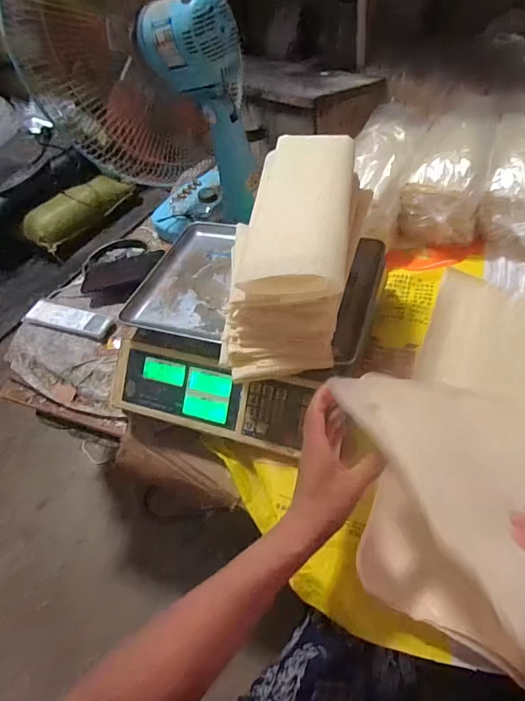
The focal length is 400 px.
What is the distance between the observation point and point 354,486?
1.232 feet

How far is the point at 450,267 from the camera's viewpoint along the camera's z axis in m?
0.64

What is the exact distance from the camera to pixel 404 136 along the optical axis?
0.68 m

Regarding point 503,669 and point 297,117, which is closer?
point 503,669

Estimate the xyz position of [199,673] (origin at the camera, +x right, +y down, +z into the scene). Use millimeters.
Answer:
(-46, 249, 346)

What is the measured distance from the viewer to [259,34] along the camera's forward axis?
1.29 m

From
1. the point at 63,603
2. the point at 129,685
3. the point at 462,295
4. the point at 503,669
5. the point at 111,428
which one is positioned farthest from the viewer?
the point at 63,603

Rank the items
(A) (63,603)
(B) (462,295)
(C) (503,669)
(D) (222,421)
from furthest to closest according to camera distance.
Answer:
(A) (63,603) > (B) (462,295) > (D) (222,421) > (C) (503,669)

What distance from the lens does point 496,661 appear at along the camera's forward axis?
0.39 metres

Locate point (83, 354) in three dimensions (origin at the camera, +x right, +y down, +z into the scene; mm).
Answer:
(-298, 1, 726)

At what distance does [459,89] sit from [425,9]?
0.33 m

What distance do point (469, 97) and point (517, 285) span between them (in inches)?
17.34

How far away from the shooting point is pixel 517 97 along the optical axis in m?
0.71

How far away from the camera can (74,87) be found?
624 millimetres

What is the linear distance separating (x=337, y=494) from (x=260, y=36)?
1.50m

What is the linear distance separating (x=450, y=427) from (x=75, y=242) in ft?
5.18

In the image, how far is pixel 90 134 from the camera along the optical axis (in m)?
0.66

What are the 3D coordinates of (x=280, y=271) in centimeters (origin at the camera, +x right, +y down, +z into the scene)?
(2.0, -8.3, 40.9)

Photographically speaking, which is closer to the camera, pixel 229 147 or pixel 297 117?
pixel 229 147

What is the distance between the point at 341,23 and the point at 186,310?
0.96 m

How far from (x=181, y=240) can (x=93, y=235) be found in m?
1.15

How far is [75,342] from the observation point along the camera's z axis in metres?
0.75

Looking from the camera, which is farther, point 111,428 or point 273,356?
point 111,428
